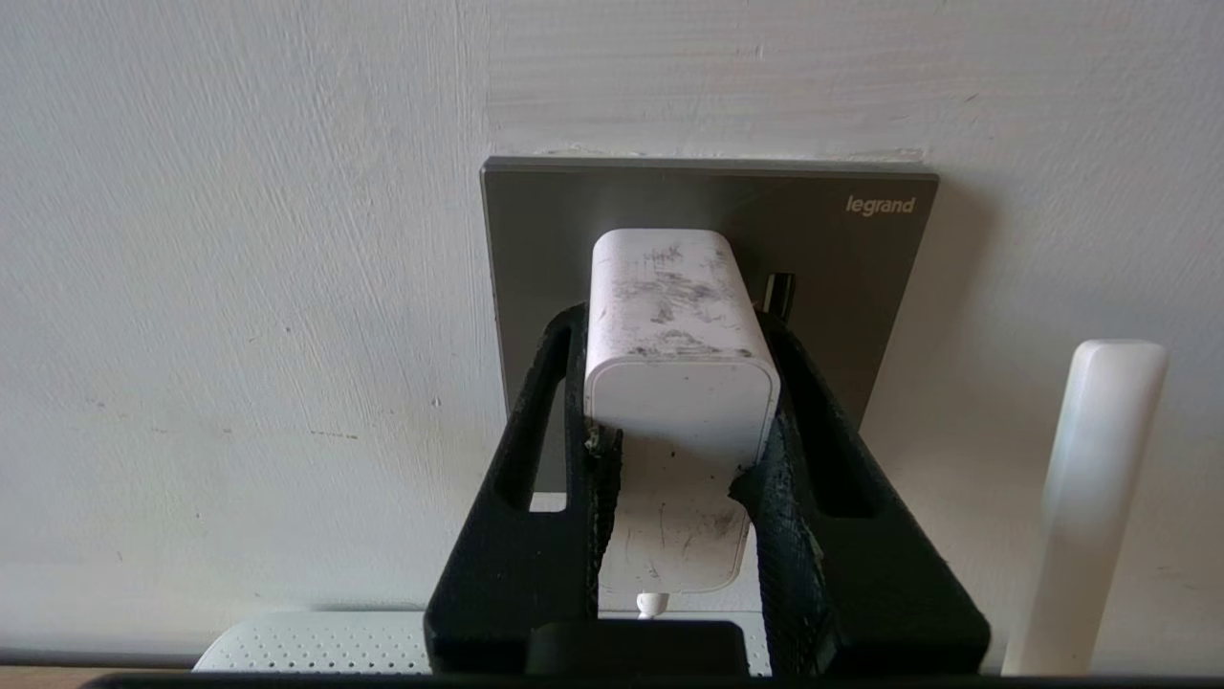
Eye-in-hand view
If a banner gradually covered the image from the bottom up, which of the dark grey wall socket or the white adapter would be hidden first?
the white adapter
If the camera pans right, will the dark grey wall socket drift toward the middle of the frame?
yes
